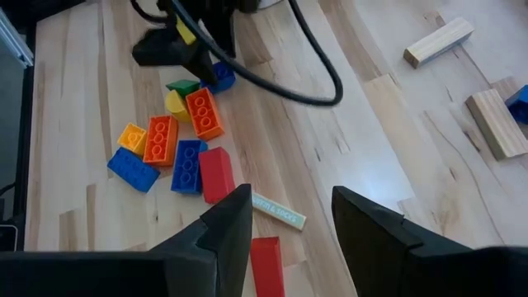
how far till the fingertips are even with the blue brick seen at (133, 170)
Answer in centimeters. Roughly is fine.

Around 21 cm

offset fingertips→the red block seen at (266, 263), gripper frame, all three axes
Answer in centimeters. Roughly is fine.

Left by 1 cm, down by 15 cm, forward by 12 cm

Where does the yellow block seen at (175, 104) sit, left or right, with respect to the gripper?

Left

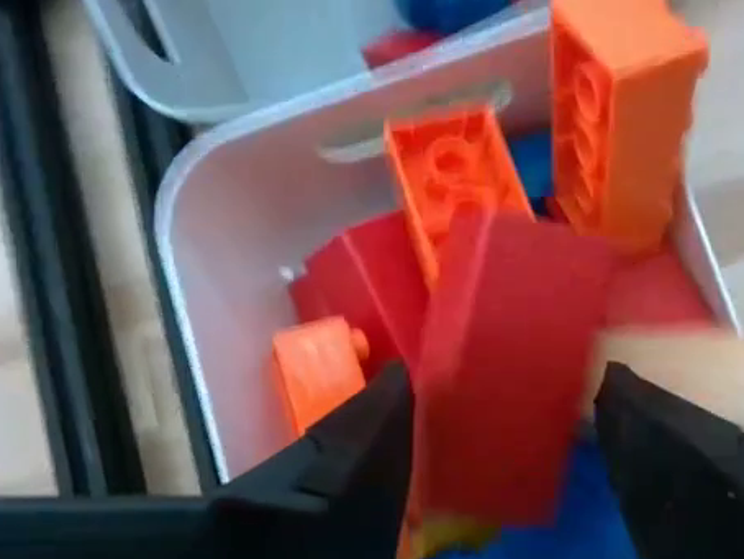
how far till the fingertips are even with the orange block seen at (454, 171)
Answer in centimeters. Roughly is fine.

Around 6 cm

offset fingertips→the red block seen at (517, 309), gripper frame, all three axes
Answer in centimeters. Roughly is fine.

Right by 0 cm, up by 2 cm, back by 0 cm

Where does the orange block seen at (454, 171) sit, left or right, with respect to the gripper?

Left

